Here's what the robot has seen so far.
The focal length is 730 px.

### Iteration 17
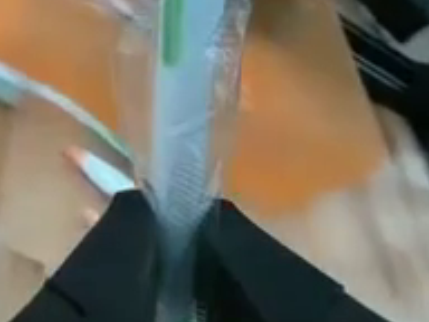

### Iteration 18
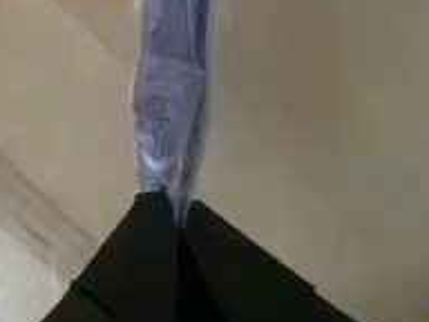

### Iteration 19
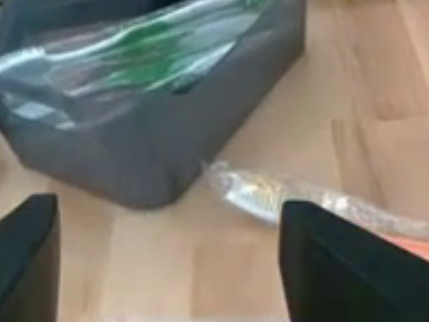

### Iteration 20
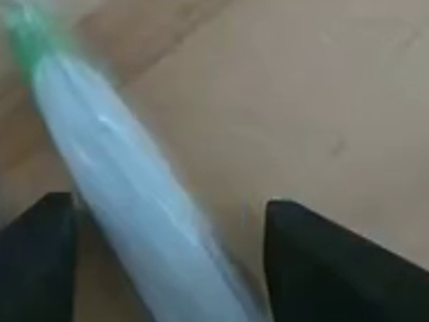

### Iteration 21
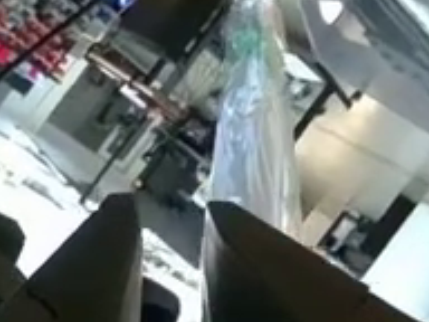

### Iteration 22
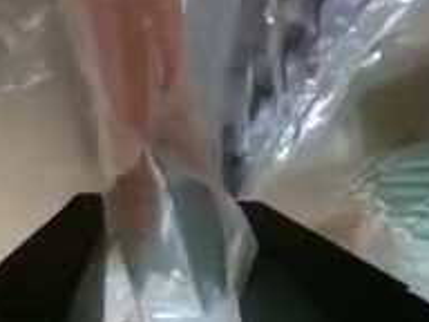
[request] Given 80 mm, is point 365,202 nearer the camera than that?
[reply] No.
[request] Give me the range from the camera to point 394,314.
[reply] Around 74 mm.
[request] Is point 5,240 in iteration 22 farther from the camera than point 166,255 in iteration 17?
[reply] Yes.
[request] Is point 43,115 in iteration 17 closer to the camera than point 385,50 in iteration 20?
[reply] No.
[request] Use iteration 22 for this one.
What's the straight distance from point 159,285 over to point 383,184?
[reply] Around 36 mm.
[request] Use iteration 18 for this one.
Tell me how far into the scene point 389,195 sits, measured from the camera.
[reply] Around 131 mm.
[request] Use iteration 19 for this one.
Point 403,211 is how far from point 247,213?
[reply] Around 74 mm.
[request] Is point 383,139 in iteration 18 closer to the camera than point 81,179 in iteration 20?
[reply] No.
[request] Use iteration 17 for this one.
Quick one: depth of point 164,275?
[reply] Around 99 mm.
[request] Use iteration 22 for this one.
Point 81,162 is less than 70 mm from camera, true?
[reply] No.
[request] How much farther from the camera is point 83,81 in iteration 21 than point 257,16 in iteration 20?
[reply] 5037 mm.
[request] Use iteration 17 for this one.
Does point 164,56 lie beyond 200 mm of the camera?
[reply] No.
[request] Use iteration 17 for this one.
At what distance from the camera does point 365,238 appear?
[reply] Around 519 mm.
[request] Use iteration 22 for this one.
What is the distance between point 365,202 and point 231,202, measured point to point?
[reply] Around 24 mm.
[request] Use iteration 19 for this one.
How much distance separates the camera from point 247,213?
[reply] Around 377 mm.
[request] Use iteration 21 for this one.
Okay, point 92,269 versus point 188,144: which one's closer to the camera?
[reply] Point 92,269.
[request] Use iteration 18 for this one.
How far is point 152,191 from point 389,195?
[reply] Around 44 mm.
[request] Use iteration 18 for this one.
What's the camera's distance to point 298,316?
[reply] Around 72 mm.
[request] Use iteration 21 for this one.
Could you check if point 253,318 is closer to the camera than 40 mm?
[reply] No.
